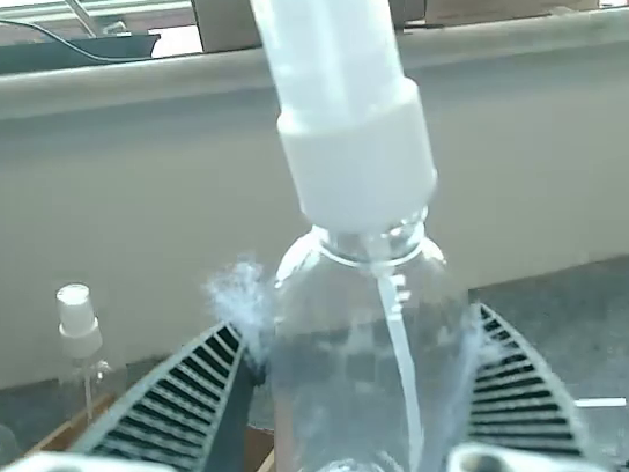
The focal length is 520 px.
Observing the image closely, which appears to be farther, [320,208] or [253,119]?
[253,119]

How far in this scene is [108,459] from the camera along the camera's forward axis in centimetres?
8.0

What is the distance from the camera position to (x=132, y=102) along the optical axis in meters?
0.396

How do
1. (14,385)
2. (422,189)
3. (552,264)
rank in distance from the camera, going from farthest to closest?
(552,264) → (14,385) → (422,189)

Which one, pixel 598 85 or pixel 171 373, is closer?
pixel 171 373

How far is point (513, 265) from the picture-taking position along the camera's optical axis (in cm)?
55.8

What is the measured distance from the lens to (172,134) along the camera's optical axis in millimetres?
436

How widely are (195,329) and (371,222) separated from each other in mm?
423

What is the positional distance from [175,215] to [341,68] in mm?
390

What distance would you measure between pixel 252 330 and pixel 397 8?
1.223 feet

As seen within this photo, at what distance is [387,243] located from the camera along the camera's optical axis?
0.330 feet

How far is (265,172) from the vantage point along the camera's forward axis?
464 mm

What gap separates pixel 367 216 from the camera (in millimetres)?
97

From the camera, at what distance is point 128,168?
1.426 feet

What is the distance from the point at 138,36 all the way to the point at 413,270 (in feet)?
1.236

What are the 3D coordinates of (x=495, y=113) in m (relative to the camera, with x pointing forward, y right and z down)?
(0.501, 0.170, -0.115)

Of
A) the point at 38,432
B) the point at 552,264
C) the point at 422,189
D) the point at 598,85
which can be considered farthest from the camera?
the point at 552,264

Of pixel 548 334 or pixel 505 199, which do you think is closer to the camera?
pixel 548 334

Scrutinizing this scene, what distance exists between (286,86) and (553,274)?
557 mm

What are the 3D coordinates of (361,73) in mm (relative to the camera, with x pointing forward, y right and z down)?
(88, 8, -27)

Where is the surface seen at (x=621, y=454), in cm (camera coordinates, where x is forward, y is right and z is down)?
(33.4, 19.1, 13.6)

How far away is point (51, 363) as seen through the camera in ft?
1.537

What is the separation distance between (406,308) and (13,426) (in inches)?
17.94
